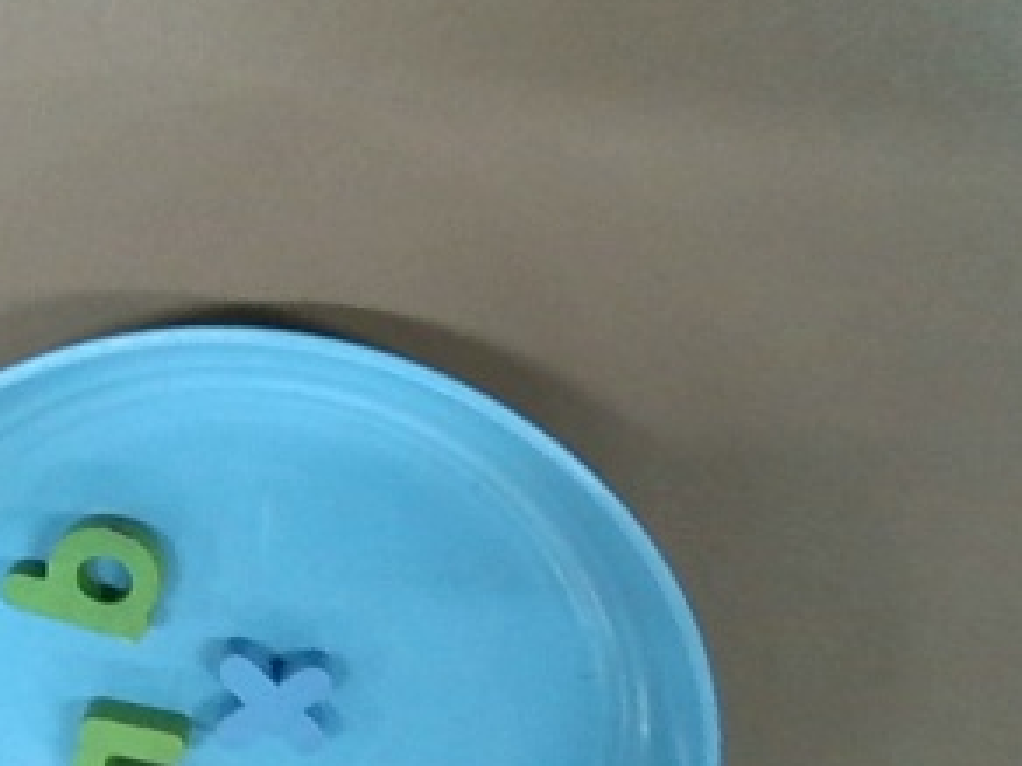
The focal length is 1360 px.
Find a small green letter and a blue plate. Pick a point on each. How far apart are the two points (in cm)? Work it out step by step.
Small green letter: pixel (99, 582), depth ≈ 28.9 cm
Blue plate: pixel (239, 701), depth ≈ 30.1 cm
Offset across the image ≈ 4.0 cm
Depth offset = 30.1 − 28.9 = 1.2 cm
Straight-line distance = √(offset across the image² + depth offset²) = √(4.0² + 1.2²) = 4.2 cm
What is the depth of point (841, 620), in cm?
29.7
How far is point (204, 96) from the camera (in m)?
0.26
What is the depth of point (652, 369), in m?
0.28
